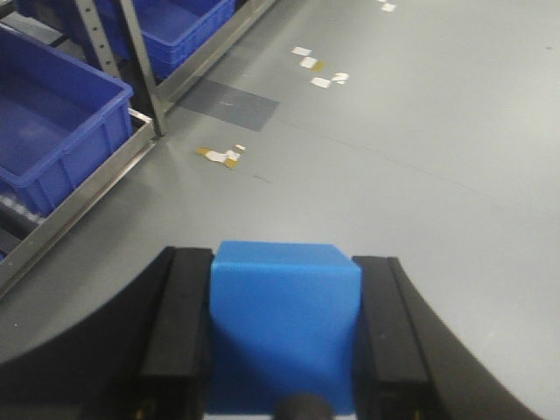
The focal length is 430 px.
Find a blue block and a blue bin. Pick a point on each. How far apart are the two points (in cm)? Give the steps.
Blue block: at (284, 299), depth ≈ 9.3 cm
Blue bin: at (45, 122), depth ≈ 135.0 cm
Difference in the image plane ≈ 73.0 cm
Depth difference = 135.0 - 9.3 = 125.7 cm
Total distance = sqrt(difference in the image plane^2 + depth difference^2) = sqrt(73.0^2 + 125.7^2) = 145.4 cm
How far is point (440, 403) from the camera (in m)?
0.07
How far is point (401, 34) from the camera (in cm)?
198.9
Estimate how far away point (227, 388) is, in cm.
9.7
